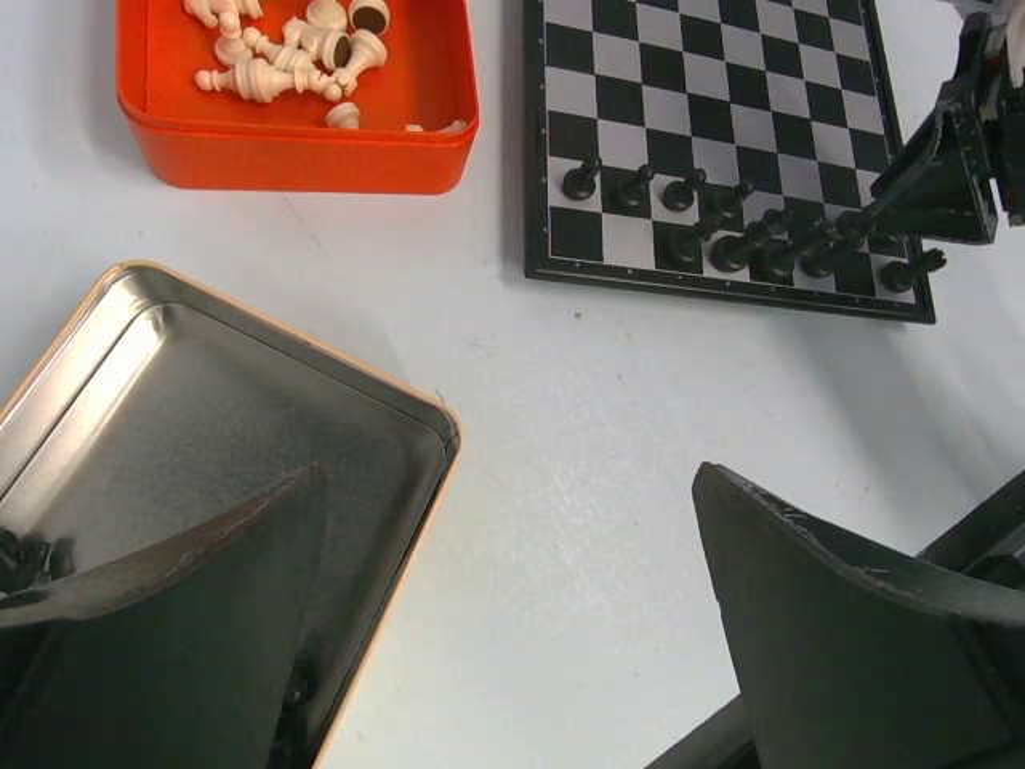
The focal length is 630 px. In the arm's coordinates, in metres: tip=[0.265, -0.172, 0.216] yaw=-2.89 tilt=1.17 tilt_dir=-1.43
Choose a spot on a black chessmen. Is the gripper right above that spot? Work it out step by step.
Black chessmen: pixel (753, 241)
Spot straight below the gripper: (427, 513)
Error right in the picture: about 0.194 m
Error up in the picture: about 0.168 m
Picture right, in the arm's axes = (cos(yaw), sin(yaw)) = (cos(-2.89), sin(-2.89)) = (-0.969, -0.249)
Picture up, in the arm's axes = (-sin(yaw), cos(yaw)) = (0.249, -0.969)
Move = error right * picture right + error up * picture up = 0.194 * (-0.969, -0.249) + 0.168 * (0.249, -0.969) = (-0.146, -0.211) m
Goal = tip + move = (0.265, -0.172) + (-0.146, -0.211) = (0.119, -0.383) m
Length of the move = sqrt((-0.146)^2 + (-0.211)^2) = 0.257 m
Lined up (within 0.02 m)? 0.257 >= 0.02, so no
